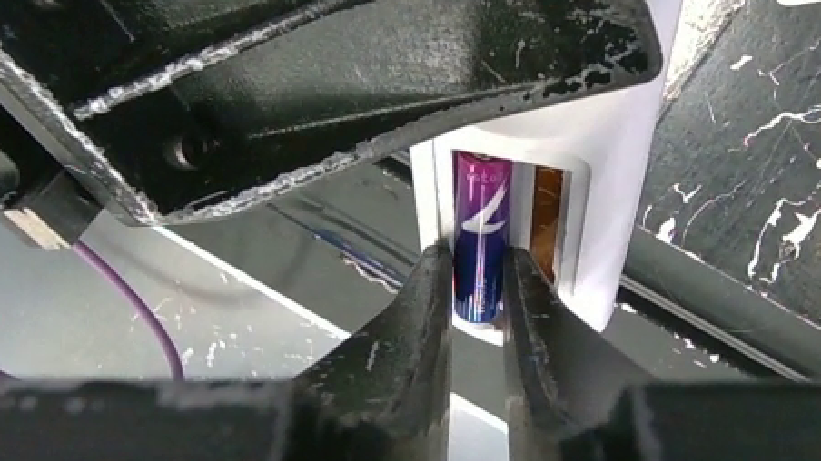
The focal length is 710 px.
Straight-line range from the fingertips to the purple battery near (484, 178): 3 cm.
